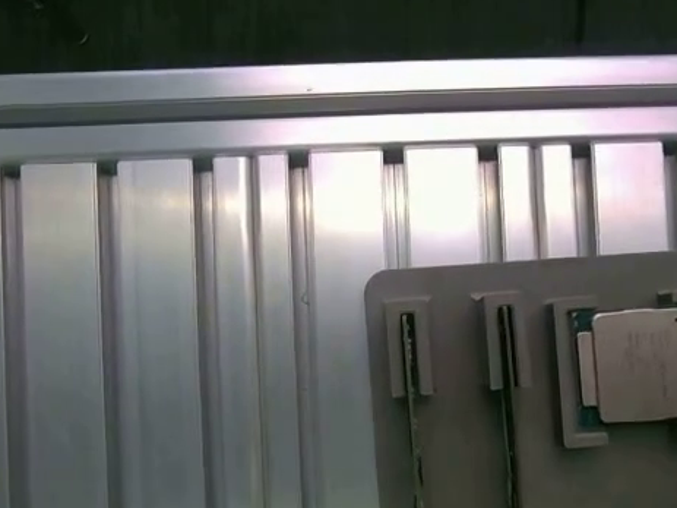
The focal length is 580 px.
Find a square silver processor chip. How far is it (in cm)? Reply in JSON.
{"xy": [644, 343], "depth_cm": 22.1}
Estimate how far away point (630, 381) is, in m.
0.221
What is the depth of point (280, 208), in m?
0.240
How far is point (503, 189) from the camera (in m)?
0.243
